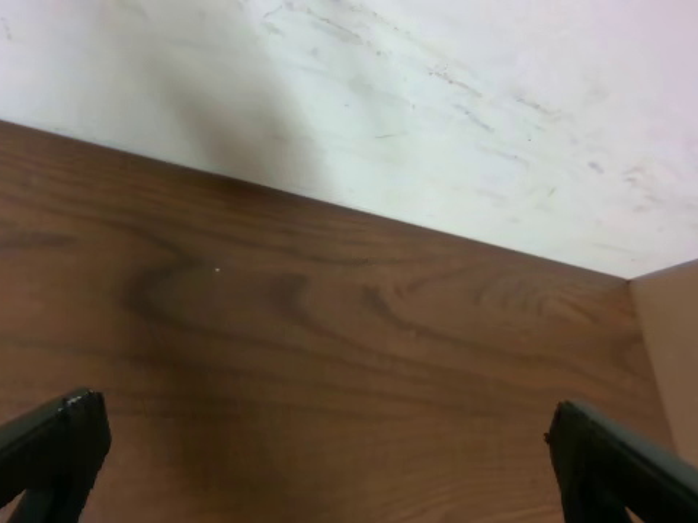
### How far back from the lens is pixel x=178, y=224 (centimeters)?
Somewhere near 30.1 centimeters.

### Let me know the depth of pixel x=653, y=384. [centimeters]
That's 54.1 centimeters.

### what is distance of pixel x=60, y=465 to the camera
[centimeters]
I'd estimate 7.8 centimeters.

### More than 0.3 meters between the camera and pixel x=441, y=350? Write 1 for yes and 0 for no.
1

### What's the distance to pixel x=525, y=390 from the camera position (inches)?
Somewhere near 16.7 inches.

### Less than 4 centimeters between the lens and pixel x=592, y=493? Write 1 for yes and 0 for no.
0

